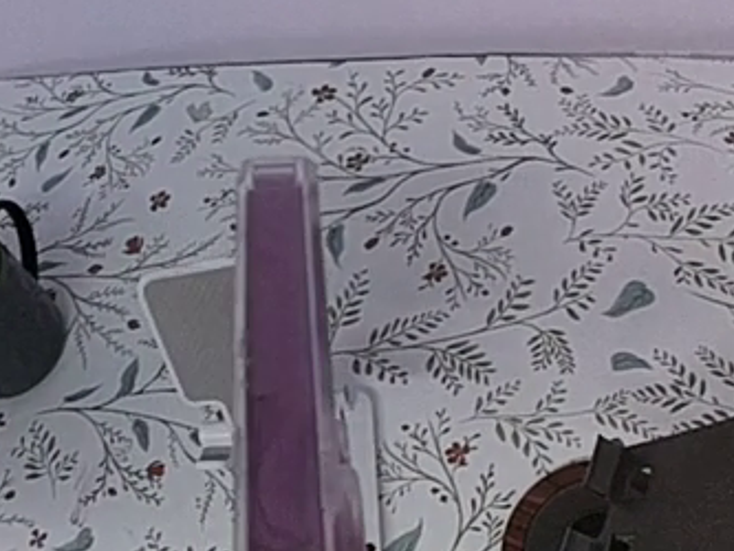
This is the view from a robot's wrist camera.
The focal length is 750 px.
- Is the point at (369, 523) more distant from the camera than 200 mm? (yes/no)
= Yes
- Is the point at (128, 234) more distant from the camera than 400 mm? (yes/no)
= Yes
- Is the point at (415, 483) more distant from the camera than 300 mm? (yes/no)
= Yes
- Is the point at (371, 120) more distant from the camera than 200 mm? (yes/no)
= Yes
- Is the point at (124, 389) more distant from the camera than 600 mm? (yes/no)
= No
